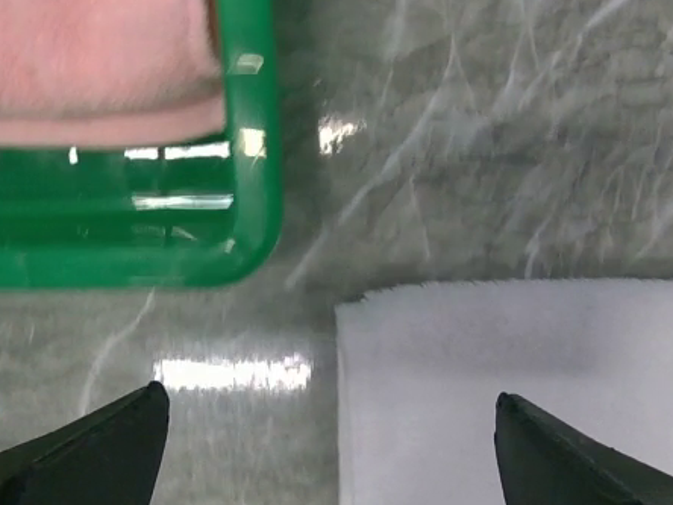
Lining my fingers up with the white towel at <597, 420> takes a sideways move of 96 millimetres right.
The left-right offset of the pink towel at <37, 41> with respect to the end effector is 82 millimetres left.
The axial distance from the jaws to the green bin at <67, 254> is 25 millimetres.
